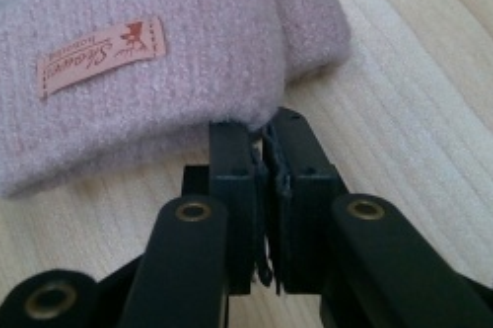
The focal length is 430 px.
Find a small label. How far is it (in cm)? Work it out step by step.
Pixel: (119, 46)
Edge pixels: (38, 75), (161, 32)
Span in the image = sqrt((161 - 38)**2 + (75 - 32)**2) = 130 px
Actual span ~ 3.6 cm
Distance = focal length * actual span / span in the image = 430 * 3.6 / 130 = 11.9 cm
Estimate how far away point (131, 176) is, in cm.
12.8
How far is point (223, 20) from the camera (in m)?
0.116
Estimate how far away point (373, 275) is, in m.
0.055
